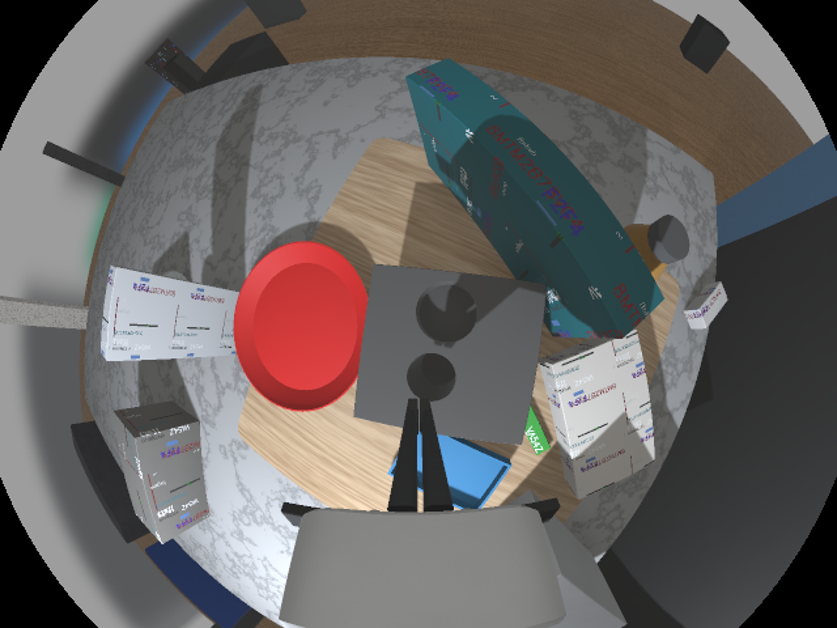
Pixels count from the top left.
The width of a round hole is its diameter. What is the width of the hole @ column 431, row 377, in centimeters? 3.6
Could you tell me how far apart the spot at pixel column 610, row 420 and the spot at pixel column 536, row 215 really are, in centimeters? 19.3
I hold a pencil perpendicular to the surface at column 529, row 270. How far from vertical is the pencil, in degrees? 90
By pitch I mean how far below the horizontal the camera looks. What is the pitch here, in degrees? 80
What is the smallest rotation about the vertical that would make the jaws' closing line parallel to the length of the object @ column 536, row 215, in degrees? 59
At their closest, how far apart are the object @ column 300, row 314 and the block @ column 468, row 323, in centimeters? 1.1
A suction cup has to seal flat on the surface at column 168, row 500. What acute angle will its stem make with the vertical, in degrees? 90
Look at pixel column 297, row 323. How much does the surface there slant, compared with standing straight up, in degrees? 90
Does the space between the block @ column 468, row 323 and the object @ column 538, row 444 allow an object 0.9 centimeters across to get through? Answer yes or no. no
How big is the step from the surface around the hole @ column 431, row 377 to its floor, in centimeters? 7.1
